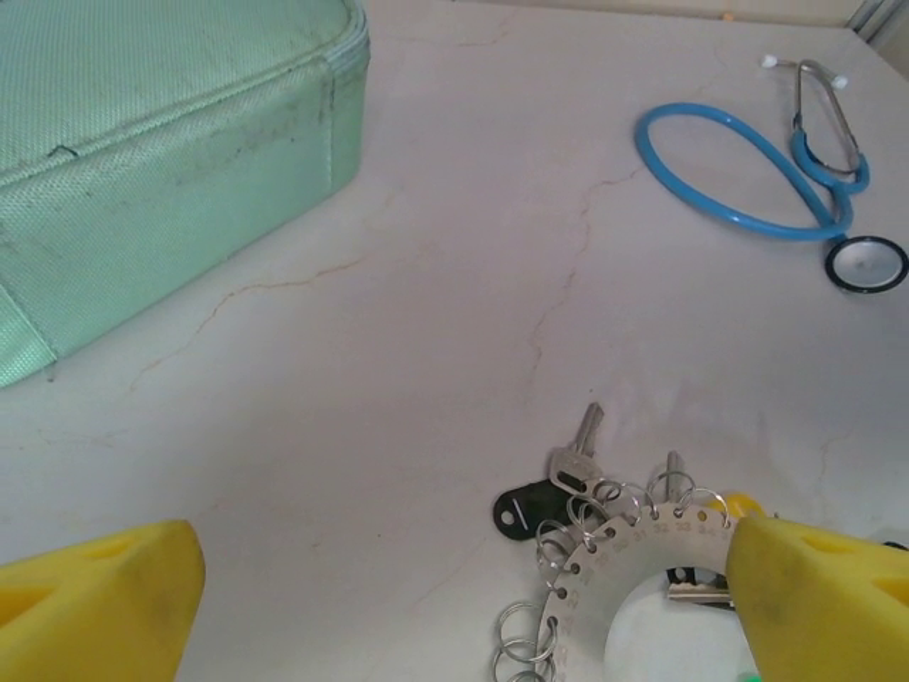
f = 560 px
Horizontally in the image, the silver key near x=573, y=468 is, relative to the stethoscope, to the left.
Moving the black-tagged key near x=521, y=507 over to the stethoscope requires a horizontal shift in the frame to the right.
In image terms, the vertical direction the black-tagged key near x=521, y=507 must move to reach the stethoscope is up.
